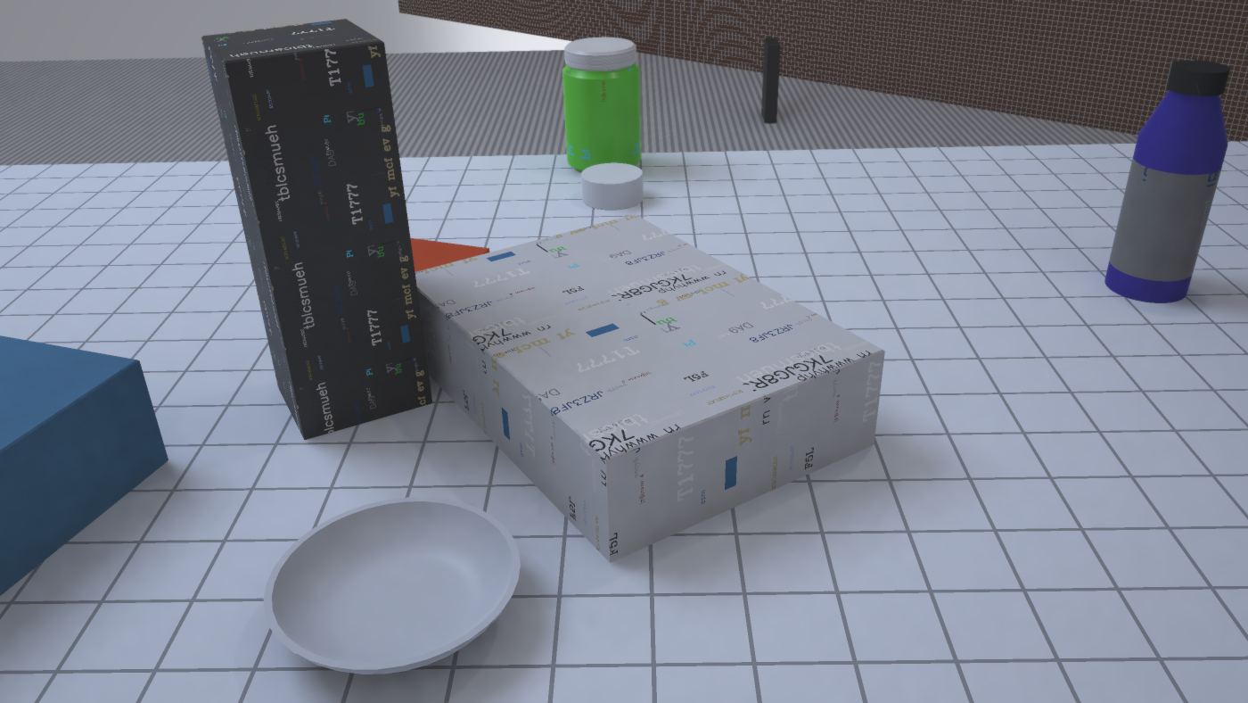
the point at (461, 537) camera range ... 43.1 cm
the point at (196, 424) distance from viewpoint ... 53.3 cm
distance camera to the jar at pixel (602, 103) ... 81.8 cm
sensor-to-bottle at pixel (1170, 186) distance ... 59.5 cm
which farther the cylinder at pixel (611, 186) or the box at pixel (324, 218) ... the cylinder
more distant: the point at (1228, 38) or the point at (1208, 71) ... the point at (1228, 38)
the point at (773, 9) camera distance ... 442.9 cm
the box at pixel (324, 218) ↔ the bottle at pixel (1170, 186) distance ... 47.6 cm
